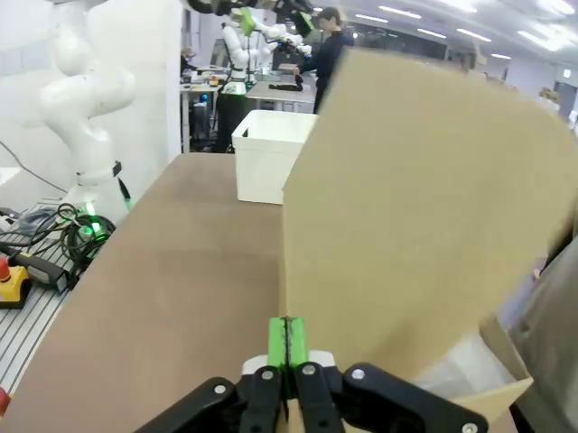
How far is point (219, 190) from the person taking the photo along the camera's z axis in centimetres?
71.9

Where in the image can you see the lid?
[433, 207]

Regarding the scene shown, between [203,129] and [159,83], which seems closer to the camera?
[159,83]

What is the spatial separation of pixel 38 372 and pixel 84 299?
0.453ft

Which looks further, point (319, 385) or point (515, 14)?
point (515, 14)

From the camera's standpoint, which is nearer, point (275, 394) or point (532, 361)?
point (275, 394)

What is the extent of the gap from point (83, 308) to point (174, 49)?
5.339 feet

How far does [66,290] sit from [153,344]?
0.394 m

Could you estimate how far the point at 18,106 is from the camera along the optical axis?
122.7 cm

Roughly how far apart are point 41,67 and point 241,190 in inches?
59.03

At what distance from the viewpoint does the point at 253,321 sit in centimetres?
41.3

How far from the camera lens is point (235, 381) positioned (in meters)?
0.336

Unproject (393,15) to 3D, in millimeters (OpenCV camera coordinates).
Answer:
(1784, -3584, 4537)

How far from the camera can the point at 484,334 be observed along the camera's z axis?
0.277m

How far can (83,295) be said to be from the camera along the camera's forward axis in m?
0.413

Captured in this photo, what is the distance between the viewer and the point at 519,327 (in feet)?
1.583

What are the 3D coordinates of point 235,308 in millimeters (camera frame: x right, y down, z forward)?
(-71, 109, 430)

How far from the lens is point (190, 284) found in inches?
18.12
